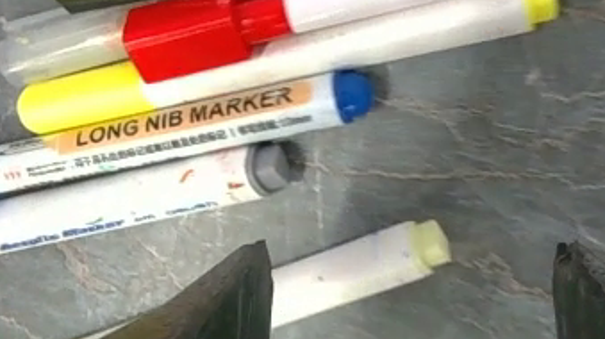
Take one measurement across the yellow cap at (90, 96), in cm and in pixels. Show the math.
Real size ≈ 3.0 cm
Opposite edges: (19, 112), (141, 85)
Size in the image = sqrt((141 - 19)^2 + (112 - 85)^2) = 125 px
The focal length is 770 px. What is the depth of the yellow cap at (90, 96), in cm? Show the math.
Distance from the camera = focal length * real size / size in the image = 770 * 3.0 / 125 = 18.5 cm
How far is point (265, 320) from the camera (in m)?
0.138
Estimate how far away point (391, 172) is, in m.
0.179
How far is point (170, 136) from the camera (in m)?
0.173
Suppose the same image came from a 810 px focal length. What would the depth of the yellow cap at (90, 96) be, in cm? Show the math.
Distance from the camera = focal length * real size / size in the image = 810 * 3.0 / 125 = 19.4 cm
